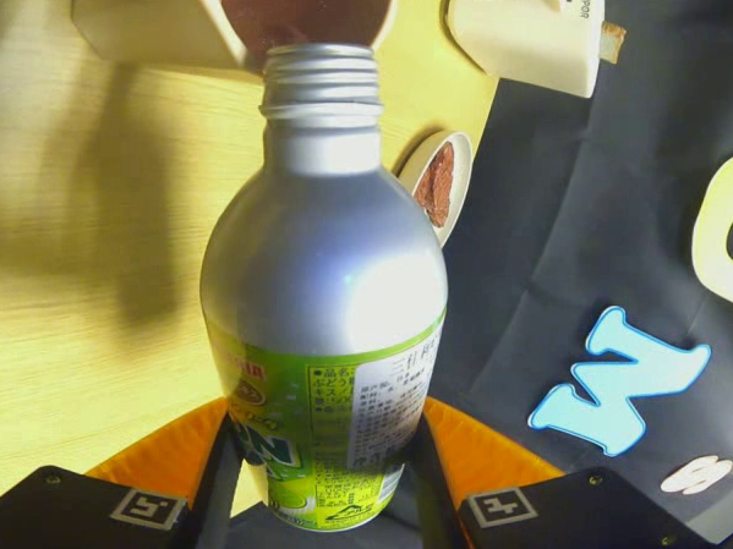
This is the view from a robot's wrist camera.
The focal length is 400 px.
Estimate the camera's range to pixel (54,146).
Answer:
144 millimeters
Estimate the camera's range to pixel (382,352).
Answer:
86 millimeters
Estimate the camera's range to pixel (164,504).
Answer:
67 millimeters
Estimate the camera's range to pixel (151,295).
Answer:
240 millimeters
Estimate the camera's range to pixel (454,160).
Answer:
499 millimeters
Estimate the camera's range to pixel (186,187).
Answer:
225 millimeters
